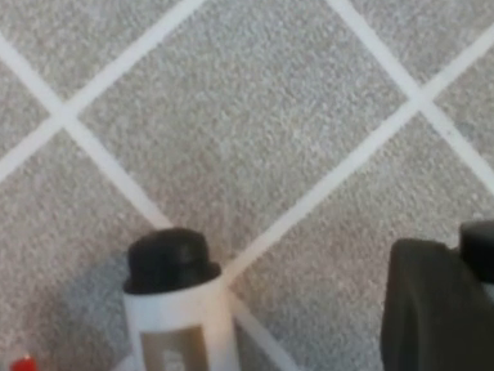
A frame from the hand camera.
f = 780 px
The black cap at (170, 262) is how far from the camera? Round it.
Approximately 12 cm
